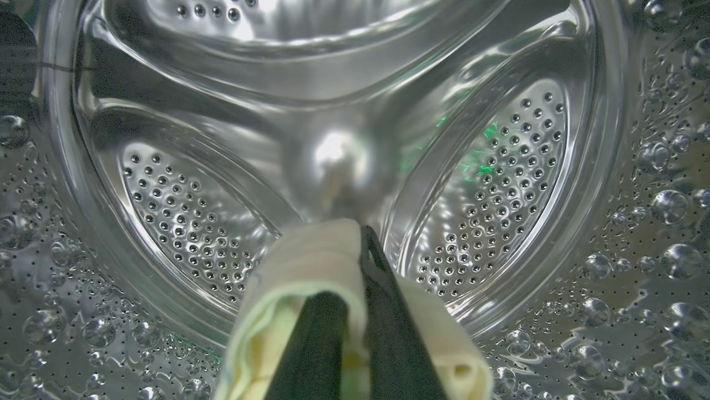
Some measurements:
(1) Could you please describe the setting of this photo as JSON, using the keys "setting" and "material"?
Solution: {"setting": "inside of a washing machine or dryer drum", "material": "metal"}
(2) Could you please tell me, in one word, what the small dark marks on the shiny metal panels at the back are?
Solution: Holes
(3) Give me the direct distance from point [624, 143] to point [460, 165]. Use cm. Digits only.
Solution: 13.2
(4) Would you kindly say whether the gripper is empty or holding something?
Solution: Holding a pale cloth
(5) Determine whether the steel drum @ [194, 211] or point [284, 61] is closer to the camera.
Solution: point [284, 61]
